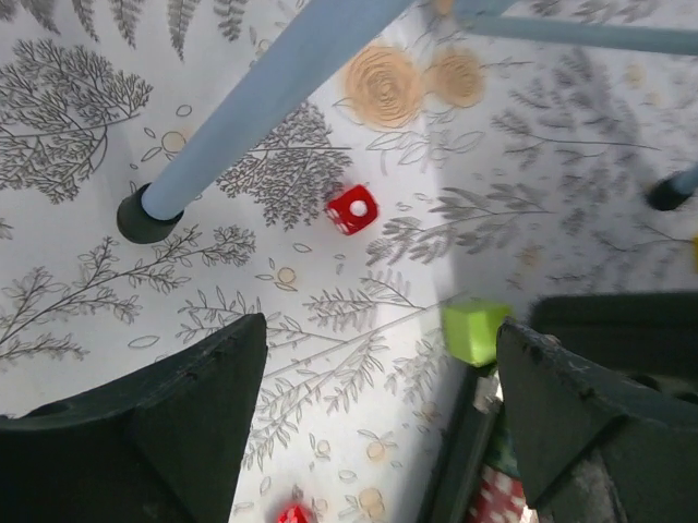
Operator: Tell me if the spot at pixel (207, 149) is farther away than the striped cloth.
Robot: Striped cloth not visible
Operator: Find the distance between the spot at pixel (380, 106) and the camera.
Robot: 223 millimetres
Operator: Which one is deeper in the image, the green cube or the spot at pixel (556, 194)?
Robot: The spot at pixel (556, 194)
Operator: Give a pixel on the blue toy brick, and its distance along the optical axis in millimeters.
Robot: No blue toy brick visible
Operator: I'm checking: the spot at pixel (383, 251) further than 90 millimetres from the camera?
Robot: Yes
